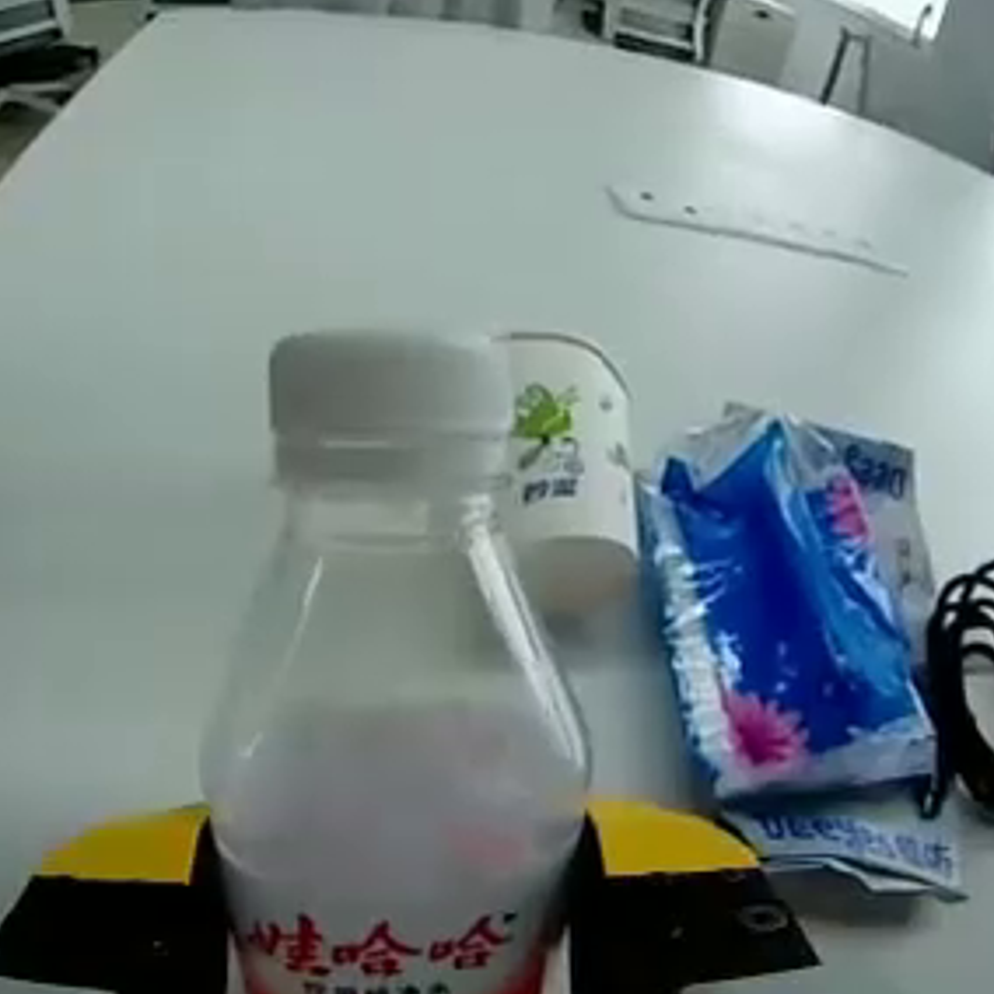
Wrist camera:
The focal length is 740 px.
If the blue tissue pack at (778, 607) and the white cap at (365, 404) were both measured, the longer would be the blue tissue pack.
Sliding the white cap at (365, 404) over to the blue tissue pack would move it in the image in this vertical direction: down.
If the robot picked up the paper cup, it would carry it to the blue tissue pack by moving it to the right in the frame.
from the camera's view, the blue tissue pack is, relative to the white cap at (365, 404), on the right.
depth from camera, the paper cup vs the white cap at (365, 404): farther
